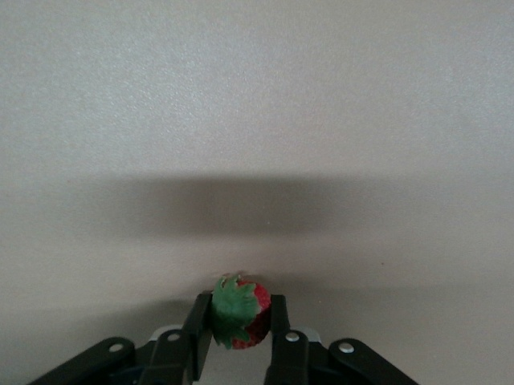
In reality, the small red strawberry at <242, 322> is 0.027m wide.
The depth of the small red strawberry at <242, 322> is 0.138m.
